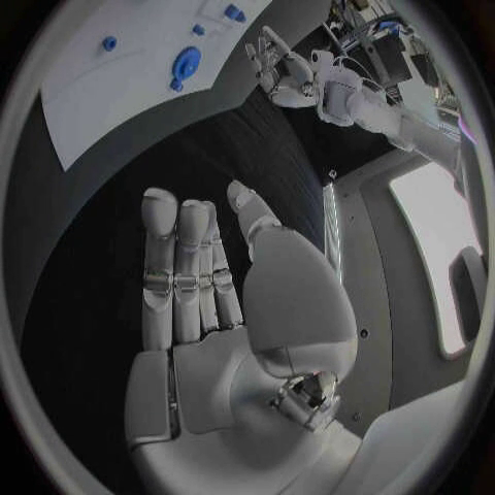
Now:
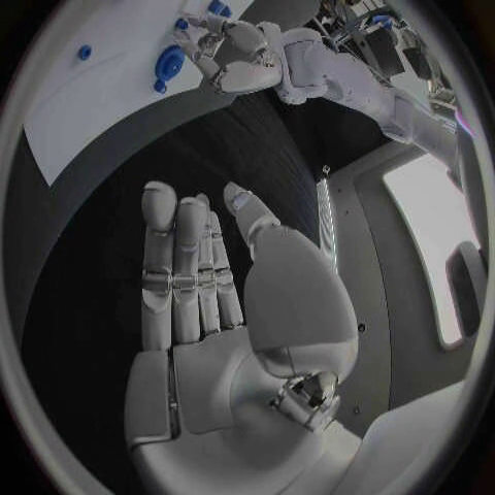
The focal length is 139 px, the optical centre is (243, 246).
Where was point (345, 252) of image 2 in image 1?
[350, 256]
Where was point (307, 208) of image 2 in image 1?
[313, 212]
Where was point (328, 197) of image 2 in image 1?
[334, 202]
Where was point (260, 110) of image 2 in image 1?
[268, 113]
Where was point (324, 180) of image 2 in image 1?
[330, 185]
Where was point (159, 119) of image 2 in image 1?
[173, 116]
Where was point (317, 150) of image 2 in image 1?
[323, 154]
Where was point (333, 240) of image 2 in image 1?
[338, 244]
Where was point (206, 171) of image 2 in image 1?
[215, 170]
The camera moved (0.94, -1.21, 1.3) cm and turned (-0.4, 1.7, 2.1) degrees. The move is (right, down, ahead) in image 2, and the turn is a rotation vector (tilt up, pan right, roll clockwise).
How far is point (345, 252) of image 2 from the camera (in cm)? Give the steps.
Match in image 1: (350, 256)
Lens distortion: too large to triangulate
Depth by eye ≈ 151.7 cm
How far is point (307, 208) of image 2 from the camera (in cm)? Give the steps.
Match in image 1: (313, 212)
Lens distortion: too large to triangulate
Depth by eye ≈ 196.5 cm
